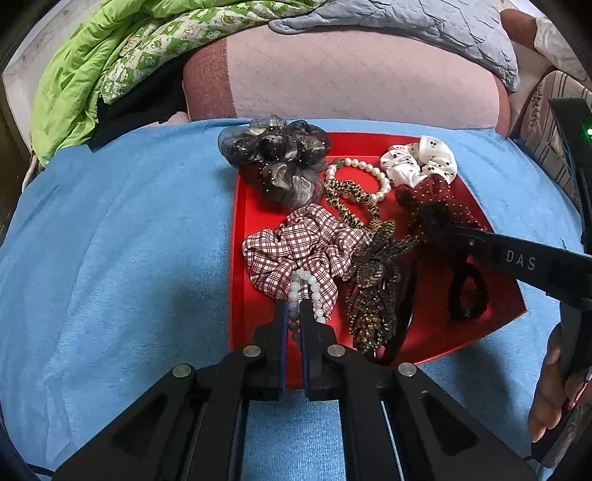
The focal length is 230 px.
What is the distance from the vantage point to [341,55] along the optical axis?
0.277m

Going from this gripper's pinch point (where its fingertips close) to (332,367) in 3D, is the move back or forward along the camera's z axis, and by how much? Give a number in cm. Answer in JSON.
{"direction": "back", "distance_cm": 6.2}

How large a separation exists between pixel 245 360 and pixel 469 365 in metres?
0.178

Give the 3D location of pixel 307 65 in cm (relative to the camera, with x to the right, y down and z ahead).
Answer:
(2.1, -30.0, 28.7)

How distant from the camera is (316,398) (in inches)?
2.39

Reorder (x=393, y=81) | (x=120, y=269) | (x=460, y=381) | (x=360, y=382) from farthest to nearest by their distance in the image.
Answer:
1. (x=393, y=81)
2. (x=120, y=269)
3. (x=460, y=381)
4. (x=360, y=382)

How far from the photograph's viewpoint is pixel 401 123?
13.82 inches

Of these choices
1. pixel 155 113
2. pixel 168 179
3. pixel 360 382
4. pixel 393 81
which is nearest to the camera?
pixel 360 382

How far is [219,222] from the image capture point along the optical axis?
8.04 inches

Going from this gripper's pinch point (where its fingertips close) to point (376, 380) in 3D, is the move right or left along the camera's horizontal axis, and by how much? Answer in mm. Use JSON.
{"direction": "right", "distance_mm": 27}

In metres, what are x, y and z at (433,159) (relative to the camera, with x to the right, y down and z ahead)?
(0.149, -0.094, 0.198)

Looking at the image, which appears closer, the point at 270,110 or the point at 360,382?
the point at 360,382

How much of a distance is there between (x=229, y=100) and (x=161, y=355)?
0.380m

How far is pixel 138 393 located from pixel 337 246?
189 millimetres

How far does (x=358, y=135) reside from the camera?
232mm

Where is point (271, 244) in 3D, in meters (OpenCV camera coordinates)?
(-0.015, -0.001, 0.149)

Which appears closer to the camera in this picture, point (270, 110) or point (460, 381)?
point (460, 381)

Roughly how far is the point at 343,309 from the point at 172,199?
0.209 meters

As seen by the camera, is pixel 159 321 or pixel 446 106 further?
pixel 446 106

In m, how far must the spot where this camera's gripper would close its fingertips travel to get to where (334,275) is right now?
0.034

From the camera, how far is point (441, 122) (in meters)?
0.359

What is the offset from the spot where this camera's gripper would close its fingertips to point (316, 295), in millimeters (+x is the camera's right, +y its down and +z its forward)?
(14, -5, 7)

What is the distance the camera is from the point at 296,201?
18.4 centimetres

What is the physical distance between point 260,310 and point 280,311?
0.059 meters

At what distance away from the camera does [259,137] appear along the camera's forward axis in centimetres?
16.8

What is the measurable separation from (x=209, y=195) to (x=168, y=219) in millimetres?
51

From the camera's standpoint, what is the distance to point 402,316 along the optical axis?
12.6 centimetres
